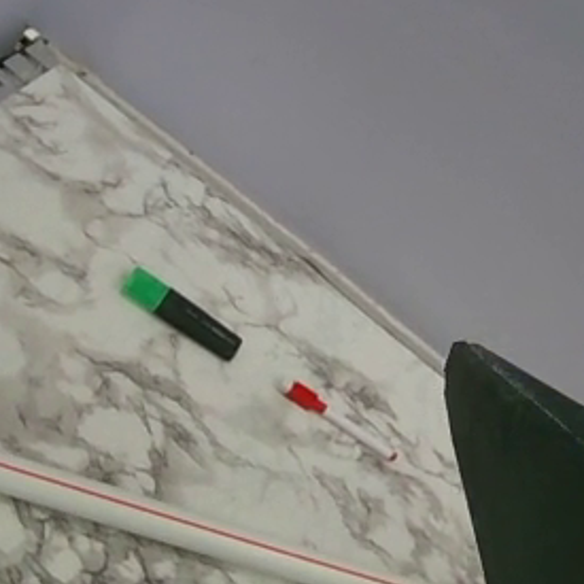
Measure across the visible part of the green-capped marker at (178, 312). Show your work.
Actual size ≈ 10.5 cm
Endpoints: (128, 277), (236, 352)
Apparent size = √((236 − 128)² + (352 − 277)²) = 131 px
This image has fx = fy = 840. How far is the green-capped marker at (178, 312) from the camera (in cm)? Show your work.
Distance from the camera = focal length × actual size / apparent size = 840 × 10.5 / 131 = 67.3 cm
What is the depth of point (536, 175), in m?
0.62
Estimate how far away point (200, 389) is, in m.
0.65
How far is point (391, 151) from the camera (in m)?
0.67
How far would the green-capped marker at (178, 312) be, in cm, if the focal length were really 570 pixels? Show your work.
Distance from the camera = focal length × actual size / apparent size = 570 × 10.5 / 131 = 45.7 cm
